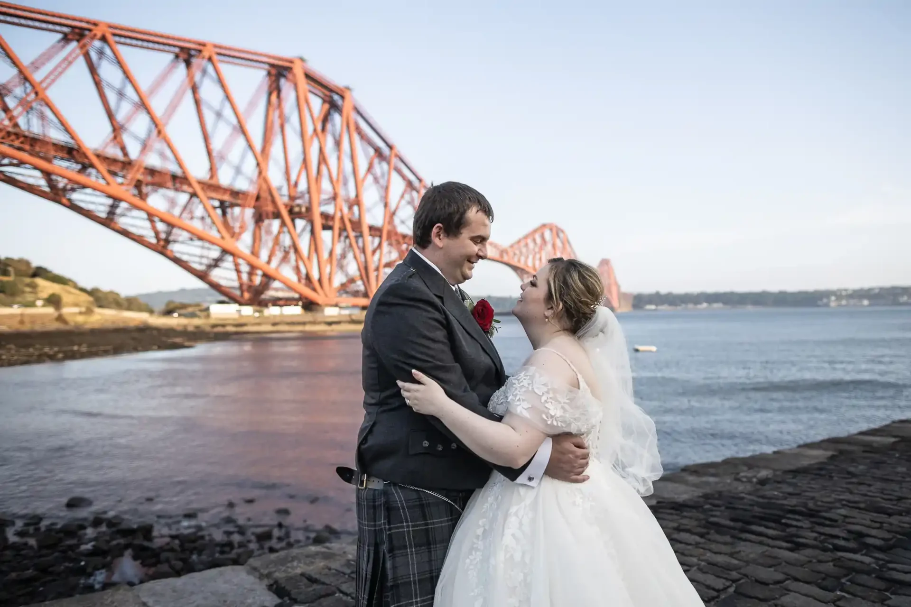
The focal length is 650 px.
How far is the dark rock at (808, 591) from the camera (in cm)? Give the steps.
Edge pixels: (786, 582), (834, 600)
Real span ≈ 25.0 cm
Span in pixels = √((834 - 786)² + (600 - 582)²) = 51 px
Distance = focal length × real span / span in pixels = 650 × 25.0 / 51 = 318.6 cm
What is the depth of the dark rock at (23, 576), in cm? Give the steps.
Edge pixels: (5, 578), (38, 574)
Real span ≈ 22.4 cm
Span in pixels = √((38 - 5)² + (578 - 574)²) = 33 px
Distance = focal length × real span / span in pixels = 650 × 22.4 / 33 = 441.2 cm
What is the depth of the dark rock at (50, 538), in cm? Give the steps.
Edge pixels: (35, 541), (61, 538)
Real span ≈ 20.1 cm
Span in pixels = √((61 - 35)² + (541 - 538)²) = 26 px
Distance = focal length × real span / span in pixels = 650 × 20.1 / 26 = 502.5 cm
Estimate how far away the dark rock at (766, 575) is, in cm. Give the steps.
Edge pixels: (741, 568), (785, 580)
Real span ≈ 23.7 cm
Span in pixels = √((785 - 741)² + (580 - 568)²) = 46 px
Distance = focal length × real span / span in pixels = 650 × 23.7 / 46 = 334.9 cm
